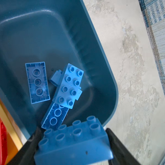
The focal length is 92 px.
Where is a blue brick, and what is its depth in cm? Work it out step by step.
Pixel: (74, 145)
Endpoints: (36, 152), (107, 136)
Span in pixels = √((107 - 36)² + (152 - 136)²) = 73 px
Real span ≈ 6.0 cm
Distance from the camera = focal length × real span / span in pixels = 92 × 6.0 / 73 = 7.6 cm
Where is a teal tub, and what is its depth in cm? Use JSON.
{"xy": [16, 35], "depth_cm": 16.2}
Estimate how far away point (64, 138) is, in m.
0.081
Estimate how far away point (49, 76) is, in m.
0.182
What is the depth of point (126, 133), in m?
0.271
